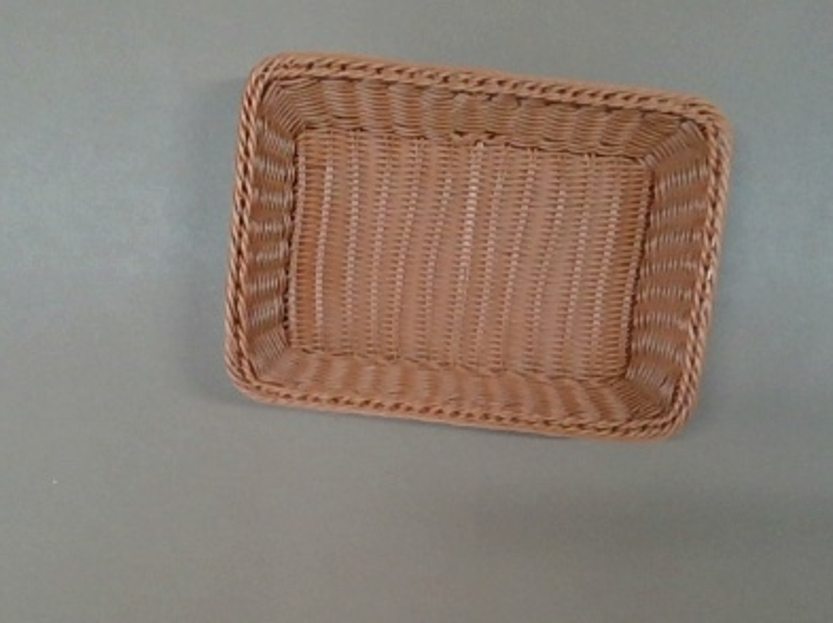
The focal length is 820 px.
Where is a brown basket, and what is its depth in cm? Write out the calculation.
Location: (480, 246)
Edge pixels: (233, 221), (717, 276)
Apparent size = sqrt((717 - 233)**2 + (276 - 221)**2) = 487 px
Actual size ~ 34.5 cm
Depth = focal length * actual size / apparent size = 820 * 34.5 / 487 = 58.1 cm
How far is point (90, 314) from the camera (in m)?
0.651
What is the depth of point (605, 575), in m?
0.681
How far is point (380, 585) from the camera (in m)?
0.683
